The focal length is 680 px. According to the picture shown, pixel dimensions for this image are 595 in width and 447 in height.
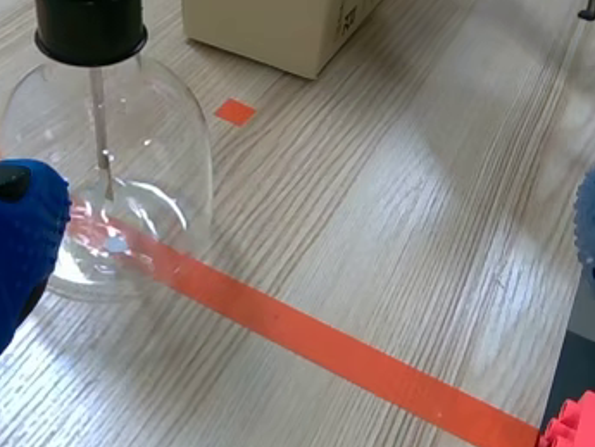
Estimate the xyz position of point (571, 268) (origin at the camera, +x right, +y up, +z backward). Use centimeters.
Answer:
(13.4, -2.1, -34.0)

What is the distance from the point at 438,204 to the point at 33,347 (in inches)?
8.26

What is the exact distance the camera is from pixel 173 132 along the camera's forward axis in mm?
267

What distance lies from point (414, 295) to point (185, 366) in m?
0.110

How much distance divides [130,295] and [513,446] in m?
0.169

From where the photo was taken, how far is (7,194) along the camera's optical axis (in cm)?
9.5

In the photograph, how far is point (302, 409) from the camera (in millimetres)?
277

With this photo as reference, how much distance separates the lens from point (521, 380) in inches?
11.66

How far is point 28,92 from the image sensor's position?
0.250m

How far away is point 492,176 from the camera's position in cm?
37.9

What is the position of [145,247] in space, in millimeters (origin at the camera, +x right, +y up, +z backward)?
(-64, -10, -285)

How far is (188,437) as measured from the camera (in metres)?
0.265

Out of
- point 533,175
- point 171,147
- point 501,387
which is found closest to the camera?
point 171,147

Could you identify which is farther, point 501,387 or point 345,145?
point 345,145

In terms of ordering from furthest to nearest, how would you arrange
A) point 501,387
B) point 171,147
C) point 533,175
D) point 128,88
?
1. point 533,175
2. point 501,387
3. point 171,147
4. point 128,88

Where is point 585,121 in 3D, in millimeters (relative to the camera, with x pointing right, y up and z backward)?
(178, 63, -421)

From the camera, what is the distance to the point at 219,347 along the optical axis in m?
0.292

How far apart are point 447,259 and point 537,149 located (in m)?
0.110

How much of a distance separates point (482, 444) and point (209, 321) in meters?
0.121

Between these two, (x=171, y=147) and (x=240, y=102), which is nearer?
(x=171, y=147)

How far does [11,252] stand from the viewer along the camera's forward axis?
0.097 m

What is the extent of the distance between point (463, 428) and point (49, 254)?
0.215 metres

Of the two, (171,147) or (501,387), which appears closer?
(171,147)
